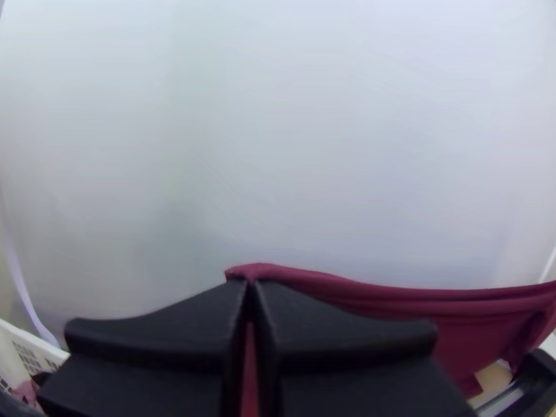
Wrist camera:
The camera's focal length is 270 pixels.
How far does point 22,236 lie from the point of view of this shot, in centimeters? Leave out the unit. 43
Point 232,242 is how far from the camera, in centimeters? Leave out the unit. 49
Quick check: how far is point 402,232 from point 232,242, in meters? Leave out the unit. 0.35
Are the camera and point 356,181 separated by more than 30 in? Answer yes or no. no
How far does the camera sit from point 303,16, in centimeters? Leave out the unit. 34
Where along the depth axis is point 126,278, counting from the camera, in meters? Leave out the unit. 0.50
